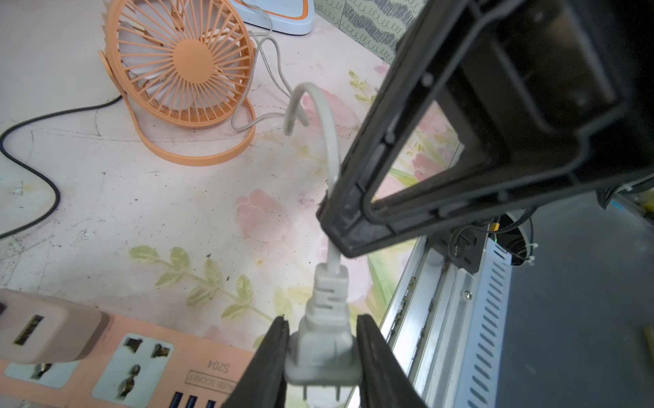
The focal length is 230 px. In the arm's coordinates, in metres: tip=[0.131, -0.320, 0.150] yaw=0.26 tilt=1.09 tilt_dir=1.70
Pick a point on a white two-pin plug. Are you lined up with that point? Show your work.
White two-pin plug: at (323, 347)
Spot straight below the gripper: (322, 328)
Gap right in the picture ≈ -0.003 m
Gap up in the picture ≈ -0.007 m
Picture right, in the arm's axes = (cos(yaw), sin(yaw)) = (cos(0.26), sin(0.26)) = (0.966, 0.257)
Picture up, in the arm's axes = (-sin(yaw), cos(yaw)) = (-0.257, 0.966)
Move = gap right * picture right + gap up * picture up = -0.003 * (0.966, 0.257) + (-0.007) * (-0.257, 0.966) = (-0.001, -0.008) m
New position = tip + move = (0.131, -0.320) + (-0.001, -0.008) = (0.130, -0.328) m
Length of the move = sqrt((-0.001)^2 + (-0.008)^2) = 0.008 m
Lined up (within 0.02 m)? 0.008 < 0.02, so yes
